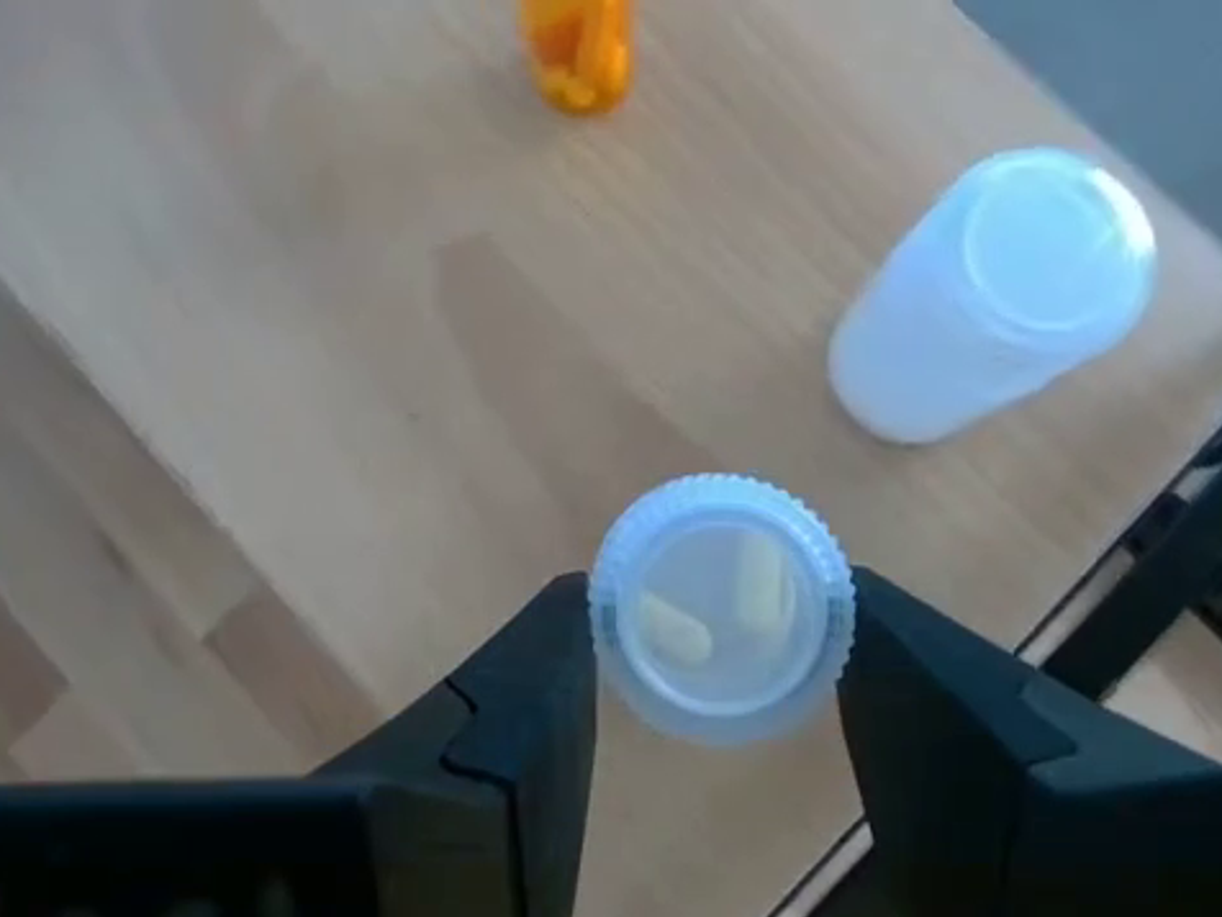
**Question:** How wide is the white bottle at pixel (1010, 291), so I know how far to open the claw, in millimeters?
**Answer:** 32 millimetres or so.

